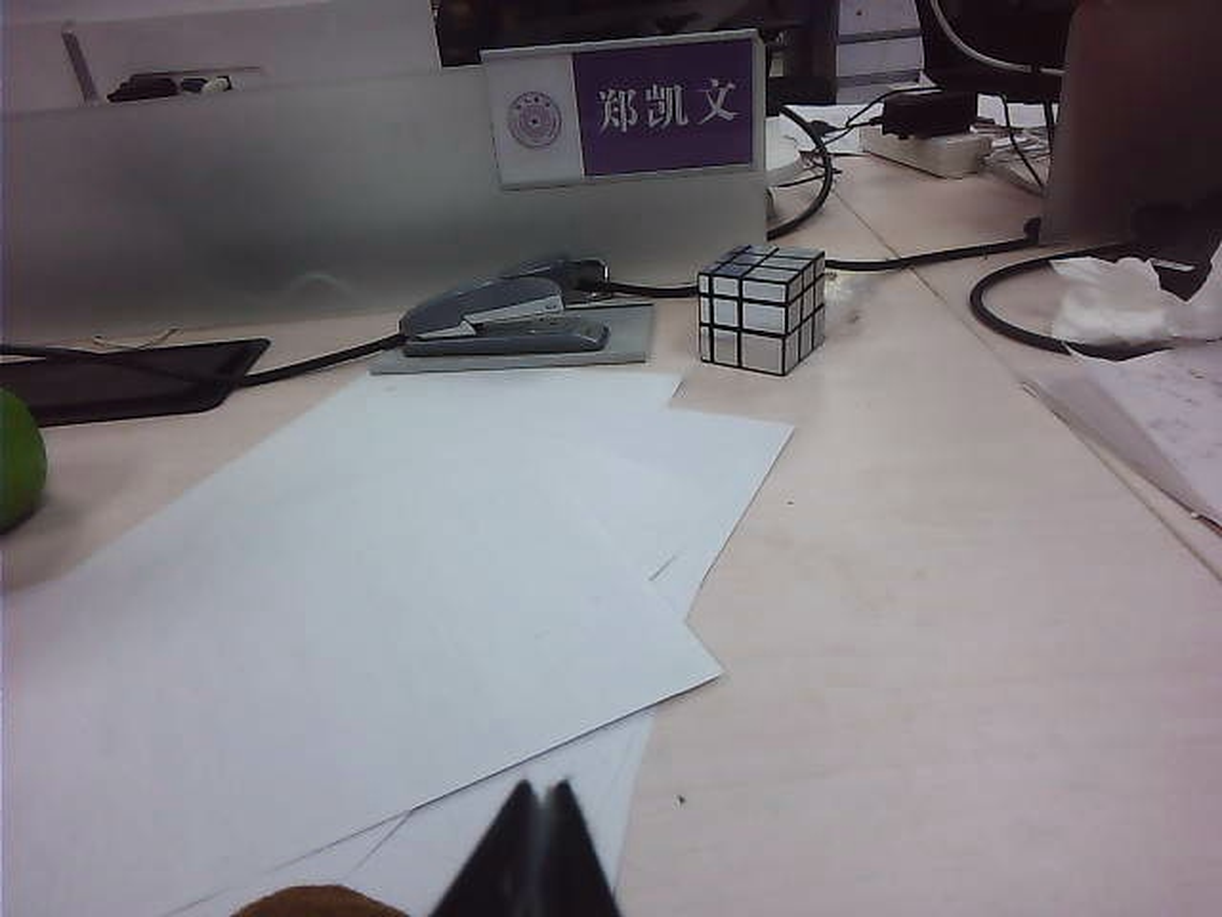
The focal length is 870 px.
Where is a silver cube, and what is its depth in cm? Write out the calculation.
Position in the image: (760, 304)
Edges: (699, 311), (823, 311)
Apparent size = 823 - 699 = 124 px
Real size ≈ 7.6 cm
Depth = focal length × real size / apparent size = 870 × 7.6 / 124 = 53.3 cm
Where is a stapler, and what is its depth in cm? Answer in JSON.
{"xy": [508, 316], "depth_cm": 56.3}
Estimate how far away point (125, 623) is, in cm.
36.5
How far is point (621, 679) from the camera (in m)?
0.31
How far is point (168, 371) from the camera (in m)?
0.57
